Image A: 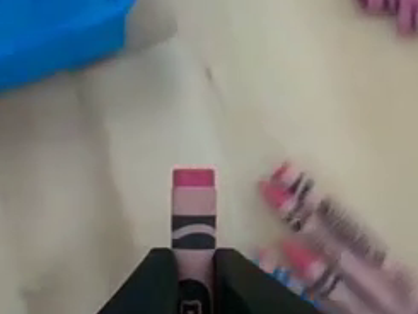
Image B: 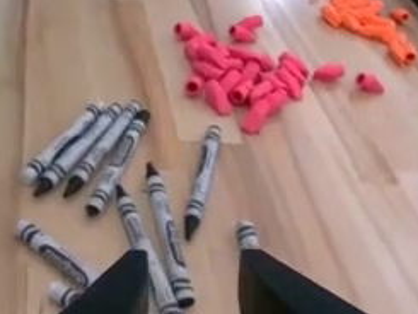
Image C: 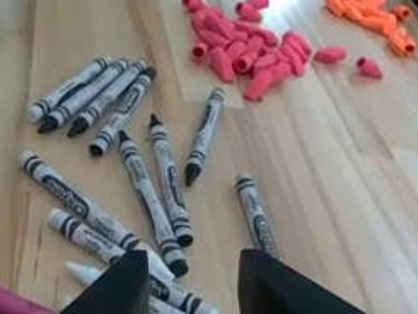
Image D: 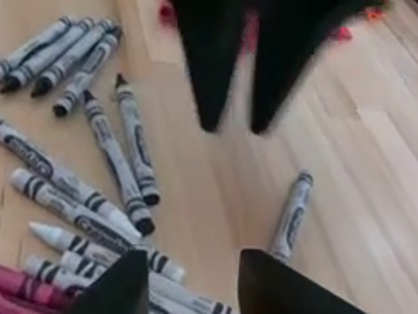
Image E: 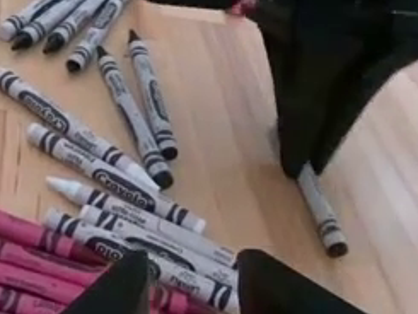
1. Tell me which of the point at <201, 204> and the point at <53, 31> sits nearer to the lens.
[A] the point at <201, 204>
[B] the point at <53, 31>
[A]
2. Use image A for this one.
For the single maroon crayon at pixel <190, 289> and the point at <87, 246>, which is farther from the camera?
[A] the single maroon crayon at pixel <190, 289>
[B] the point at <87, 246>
[B]
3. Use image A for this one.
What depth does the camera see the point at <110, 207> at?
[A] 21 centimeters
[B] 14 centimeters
[A]
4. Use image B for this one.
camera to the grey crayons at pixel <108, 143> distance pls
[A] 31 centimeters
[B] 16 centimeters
[A]
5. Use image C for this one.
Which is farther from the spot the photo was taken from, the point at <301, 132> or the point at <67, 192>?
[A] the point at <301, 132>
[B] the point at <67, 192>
[A]
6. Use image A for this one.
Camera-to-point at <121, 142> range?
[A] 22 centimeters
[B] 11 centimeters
[A]
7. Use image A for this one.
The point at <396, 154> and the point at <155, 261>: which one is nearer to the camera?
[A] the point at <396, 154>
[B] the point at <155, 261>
[B]
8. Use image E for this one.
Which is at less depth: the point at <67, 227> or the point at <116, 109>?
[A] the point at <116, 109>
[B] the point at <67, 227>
[B]
